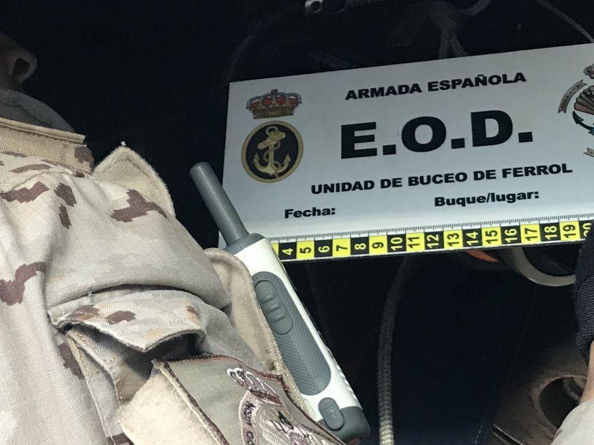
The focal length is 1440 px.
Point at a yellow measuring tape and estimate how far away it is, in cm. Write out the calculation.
Location: (438, 241)
Opposite edges: (275, 251), (591, 227)
Span in pixels = √((591 − 275)² + (251 − 227)²) = 317 px
Real span ≈ 17.1 cm
Depth = focal length × real span / span in pixels = 1440 × 17.1 / 317 = 77.7 cm
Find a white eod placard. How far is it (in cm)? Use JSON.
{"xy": [444, 149], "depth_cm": 81.2}
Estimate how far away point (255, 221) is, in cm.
83.3
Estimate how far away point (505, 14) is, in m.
0.938
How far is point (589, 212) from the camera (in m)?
0.764
